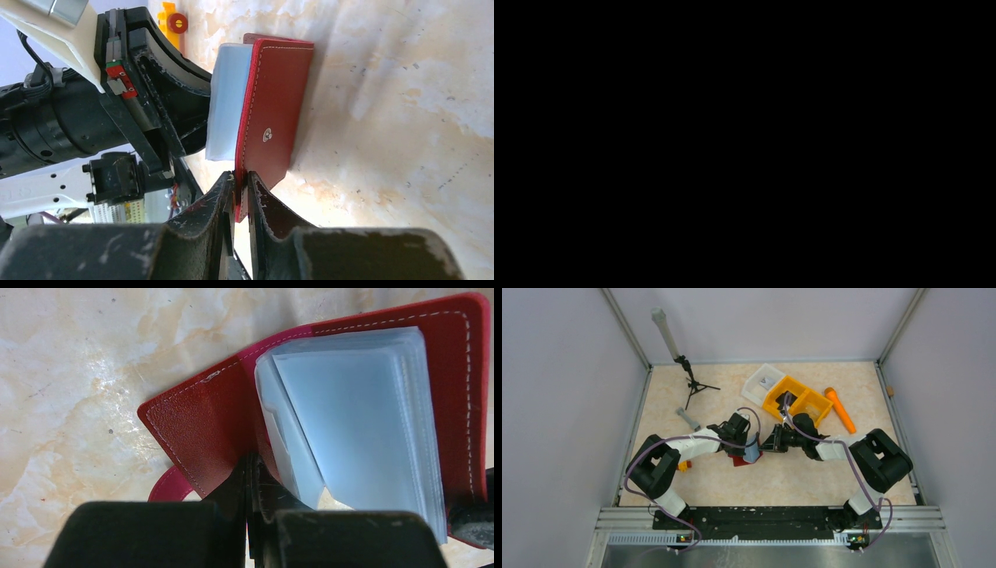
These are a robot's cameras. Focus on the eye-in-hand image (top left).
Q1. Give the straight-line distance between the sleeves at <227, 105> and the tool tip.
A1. 0.042 metres.

